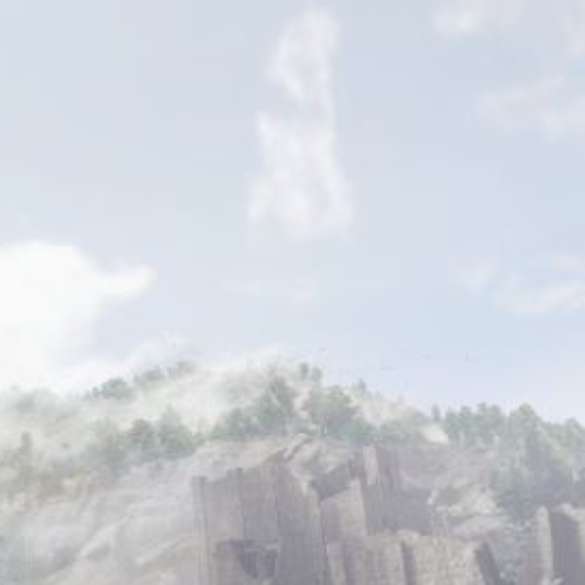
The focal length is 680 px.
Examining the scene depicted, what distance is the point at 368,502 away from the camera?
6519 centimetres

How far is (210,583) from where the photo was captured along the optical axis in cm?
7098

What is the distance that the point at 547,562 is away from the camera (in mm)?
37786

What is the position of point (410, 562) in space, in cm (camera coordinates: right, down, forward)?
(674, 1577, 3626)

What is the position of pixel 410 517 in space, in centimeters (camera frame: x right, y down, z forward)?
(1367, 2665, 7397)

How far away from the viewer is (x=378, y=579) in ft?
124

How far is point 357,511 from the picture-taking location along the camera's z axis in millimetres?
64325

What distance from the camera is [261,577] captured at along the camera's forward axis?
57.5m

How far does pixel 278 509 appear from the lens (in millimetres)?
69610

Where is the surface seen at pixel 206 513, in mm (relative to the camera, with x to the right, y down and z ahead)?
(-9121, 25214, 74304)

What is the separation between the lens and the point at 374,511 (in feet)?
218

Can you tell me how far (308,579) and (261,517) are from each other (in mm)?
18748

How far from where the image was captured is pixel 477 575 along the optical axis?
107 ft
